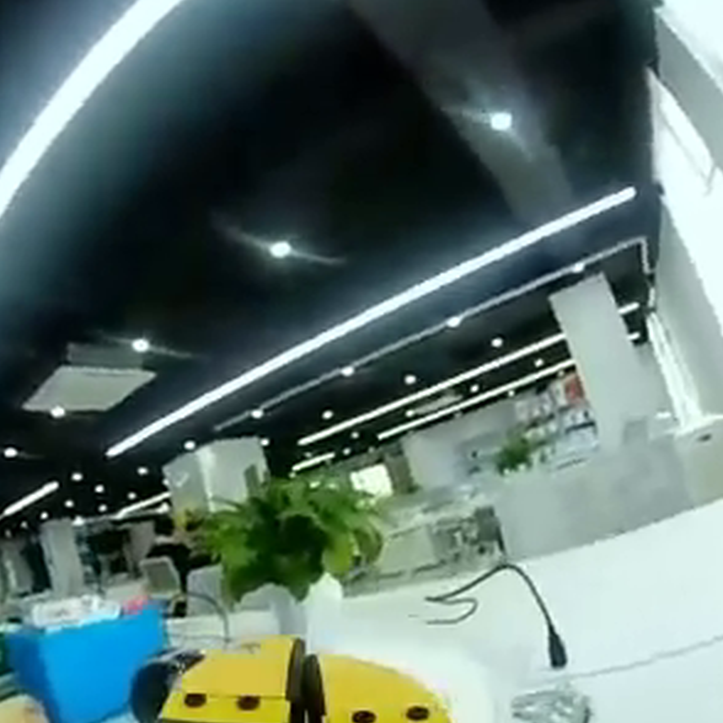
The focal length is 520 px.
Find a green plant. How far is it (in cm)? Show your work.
Position in the image: (303, 527)
Opposite edges: (224, 574), (366, 495)
Span in the image = √((366 - 224)² + (574 - 495)²) = 162 px
Real span ≈ 29.4 cm
Depth = focal length · real span / span in the image = 520 · 29.4 / 162 = 94.4 cm
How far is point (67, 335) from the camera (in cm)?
358.9
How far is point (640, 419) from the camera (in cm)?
428.4
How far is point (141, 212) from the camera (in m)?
2.71
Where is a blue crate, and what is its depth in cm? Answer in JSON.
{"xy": [79, 667], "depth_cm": 60.0}
